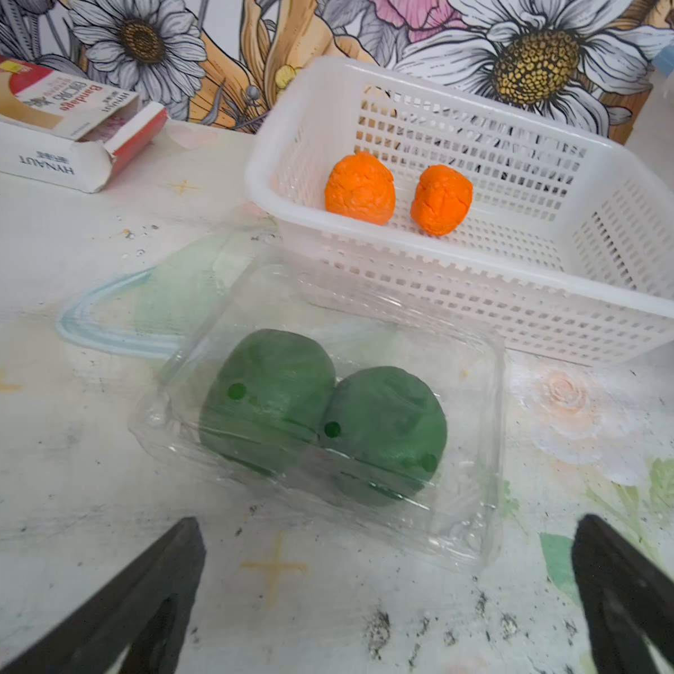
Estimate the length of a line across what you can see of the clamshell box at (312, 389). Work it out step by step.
True span ≈ 22.5 cm
Edge pixels: (185, 342), (500, 458)
Span in pixels = sqrt((500 - 185)^2 + (458 - 342)^2) = 336 px
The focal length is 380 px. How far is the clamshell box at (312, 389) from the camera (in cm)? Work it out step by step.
Distance from the camera = focal length * true span / span in pixels = 380 * 22.5 / 336 = 25.4 cm
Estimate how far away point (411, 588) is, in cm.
19.7
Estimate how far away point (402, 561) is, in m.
0.20
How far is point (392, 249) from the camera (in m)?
0.23
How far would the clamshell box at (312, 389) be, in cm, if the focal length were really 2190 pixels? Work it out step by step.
Distance from the camera = focal length * true span / span in pixels = 2190 * 22.5 / 336 = 146.7 cm
